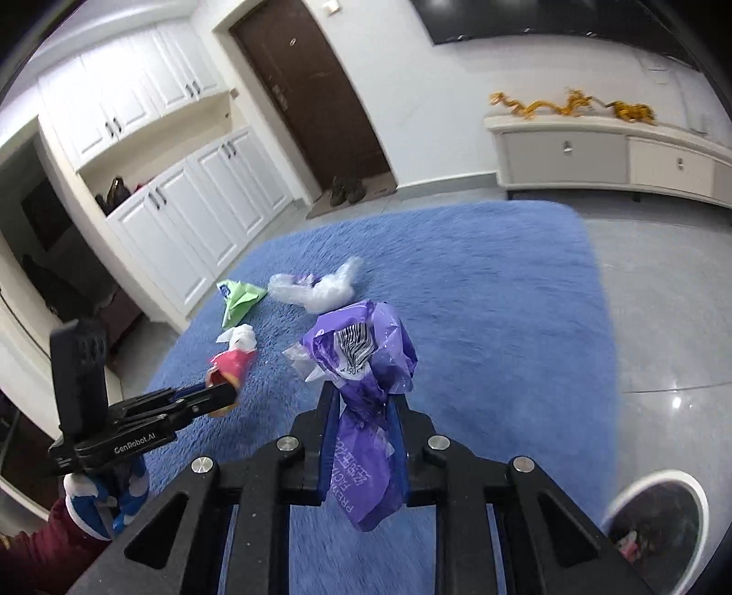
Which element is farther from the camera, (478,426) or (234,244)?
(234,244)

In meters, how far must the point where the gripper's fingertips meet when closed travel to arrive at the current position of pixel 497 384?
0.093

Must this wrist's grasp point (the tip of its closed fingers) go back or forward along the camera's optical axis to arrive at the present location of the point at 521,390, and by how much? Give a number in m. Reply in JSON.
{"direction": "forward", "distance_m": 0.023}

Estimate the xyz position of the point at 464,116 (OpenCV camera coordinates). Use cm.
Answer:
(50.4, -98.9, 104.7)

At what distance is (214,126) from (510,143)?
2.258 meters

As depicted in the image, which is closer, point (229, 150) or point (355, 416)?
point (355, 416)

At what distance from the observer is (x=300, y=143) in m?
2.089

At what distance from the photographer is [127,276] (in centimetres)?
132.6

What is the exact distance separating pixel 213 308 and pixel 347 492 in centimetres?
43.9

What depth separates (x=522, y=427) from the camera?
0.137m

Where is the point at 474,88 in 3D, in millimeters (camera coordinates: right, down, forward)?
(528, -1076, 909)

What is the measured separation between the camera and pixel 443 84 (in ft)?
3.132

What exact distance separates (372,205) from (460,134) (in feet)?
2.443

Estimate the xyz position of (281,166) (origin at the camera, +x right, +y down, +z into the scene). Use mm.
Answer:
(-685, -1295, 2092)

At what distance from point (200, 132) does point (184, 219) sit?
2.973 feet

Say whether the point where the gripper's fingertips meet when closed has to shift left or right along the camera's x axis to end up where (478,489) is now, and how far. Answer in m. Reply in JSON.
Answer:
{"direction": "right", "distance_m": 0.028}

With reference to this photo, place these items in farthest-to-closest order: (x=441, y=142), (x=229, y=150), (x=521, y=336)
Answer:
(x=229, y=150) → (x=441, y=142) → (x=521, y=336)

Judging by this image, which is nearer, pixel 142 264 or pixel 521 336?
pixel 521 336

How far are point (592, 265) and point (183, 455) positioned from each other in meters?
0.445

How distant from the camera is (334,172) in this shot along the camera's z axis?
7.311ft

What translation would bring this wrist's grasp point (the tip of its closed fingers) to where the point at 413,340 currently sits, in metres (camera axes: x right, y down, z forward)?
(0.039, -0.020, 0.089)

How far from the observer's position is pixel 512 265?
225 mm

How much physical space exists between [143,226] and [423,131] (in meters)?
1.686

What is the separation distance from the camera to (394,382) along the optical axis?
0.349ft

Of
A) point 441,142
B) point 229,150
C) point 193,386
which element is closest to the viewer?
point 193,386

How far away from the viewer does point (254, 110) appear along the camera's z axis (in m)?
1.701

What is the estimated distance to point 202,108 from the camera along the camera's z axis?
1544 millimetres
